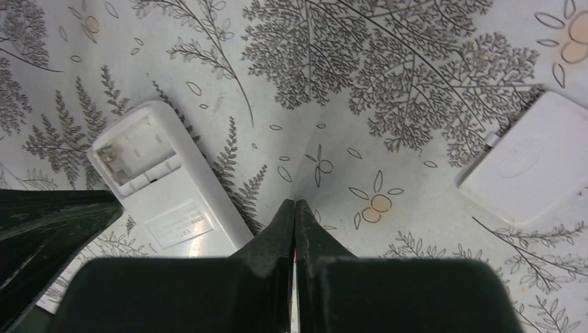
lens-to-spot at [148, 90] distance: 14.9 cm
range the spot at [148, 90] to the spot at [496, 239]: 18.0 cm
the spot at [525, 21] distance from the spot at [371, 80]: 5.5 cm
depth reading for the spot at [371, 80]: 12.3 cm
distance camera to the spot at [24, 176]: 19.4 cm
